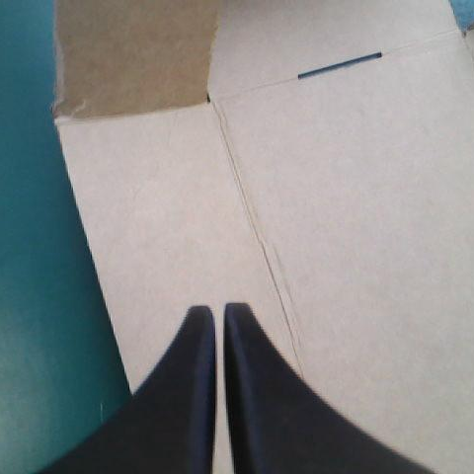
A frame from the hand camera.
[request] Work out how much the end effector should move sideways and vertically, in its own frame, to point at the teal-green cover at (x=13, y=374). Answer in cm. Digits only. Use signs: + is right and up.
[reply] [-11.3, -11.2]
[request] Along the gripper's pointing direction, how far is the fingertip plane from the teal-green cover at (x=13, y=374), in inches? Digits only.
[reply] 5.0
